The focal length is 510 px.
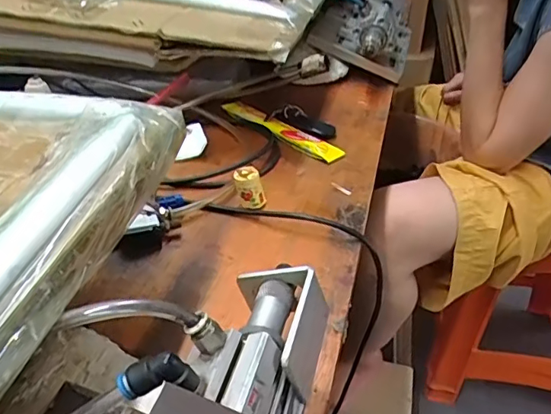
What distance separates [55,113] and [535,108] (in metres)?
0.59

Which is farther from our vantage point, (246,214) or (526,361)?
(526,361)

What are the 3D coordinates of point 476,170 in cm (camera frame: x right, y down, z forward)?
(29.5, -5.3, 75.2)

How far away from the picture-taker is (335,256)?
18.36 inches

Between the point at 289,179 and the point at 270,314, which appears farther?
the point at 289,179

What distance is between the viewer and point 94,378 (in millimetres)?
314

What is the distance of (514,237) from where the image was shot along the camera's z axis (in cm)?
72.4

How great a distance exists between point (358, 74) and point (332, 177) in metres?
0.30

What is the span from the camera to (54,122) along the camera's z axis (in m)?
0.37

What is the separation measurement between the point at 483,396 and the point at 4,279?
3.740 feet

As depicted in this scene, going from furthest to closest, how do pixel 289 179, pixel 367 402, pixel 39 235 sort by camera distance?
1. pixel 367 402
2. pixel 289 179
3. pixel 39 235

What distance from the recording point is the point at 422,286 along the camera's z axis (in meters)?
0.88

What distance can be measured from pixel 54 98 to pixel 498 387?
42.94 inches

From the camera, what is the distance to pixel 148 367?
23.2 centimetres

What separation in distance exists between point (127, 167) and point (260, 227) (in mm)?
206

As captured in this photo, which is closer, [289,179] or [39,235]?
[39,235]

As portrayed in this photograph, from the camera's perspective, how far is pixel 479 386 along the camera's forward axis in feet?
3.69

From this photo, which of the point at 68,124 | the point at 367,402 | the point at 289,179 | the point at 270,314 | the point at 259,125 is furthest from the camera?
the point at 367,402

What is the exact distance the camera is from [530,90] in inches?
24.83

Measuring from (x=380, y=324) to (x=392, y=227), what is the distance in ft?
0.49

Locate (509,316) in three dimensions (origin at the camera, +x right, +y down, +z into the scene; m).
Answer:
(0.645, 0.303, 1.417)

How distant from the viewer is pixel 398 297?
73.6 cm

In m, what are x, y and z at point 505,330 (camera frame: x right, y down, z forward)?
(0.649, 0.348, 1.448)
